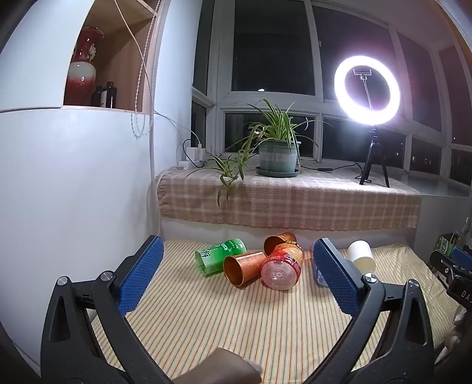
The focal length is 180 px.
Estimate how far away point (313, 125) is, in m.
1.109
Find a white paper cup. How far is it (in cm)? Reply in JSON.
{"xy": [359, 253], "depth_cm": 33.6}
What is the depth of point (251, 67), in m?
1.070
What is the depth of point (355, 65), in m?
0.426
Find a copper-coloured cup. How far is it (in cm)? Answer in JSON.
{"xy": [274, 240], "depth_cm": 44.4}
